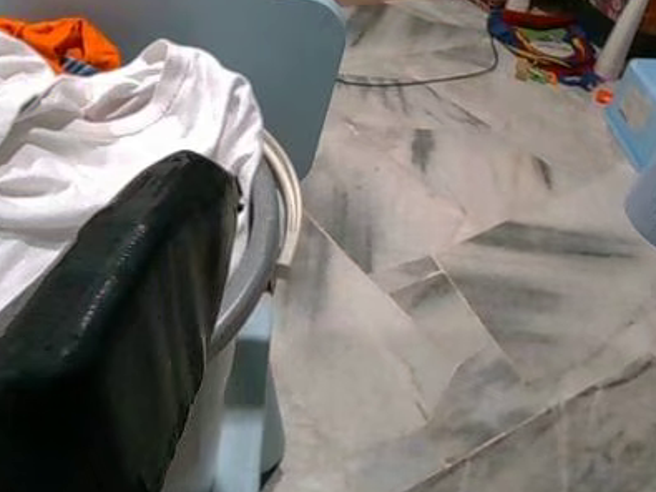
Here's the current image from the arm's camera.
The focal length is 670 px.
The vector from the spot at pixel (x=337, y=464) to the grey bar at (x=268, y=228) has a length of 61.3 cm.
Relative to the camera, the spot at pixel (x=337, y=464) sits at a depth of 93.6 cm.
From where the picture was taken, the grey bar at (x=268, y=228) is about 40.5 cm away.
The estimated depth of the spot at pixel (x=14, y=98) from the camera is 38.4 cm.
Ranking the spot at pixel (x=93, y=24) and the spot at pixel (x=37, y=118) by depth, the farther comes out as the spot at pixel (x=93, y=24).
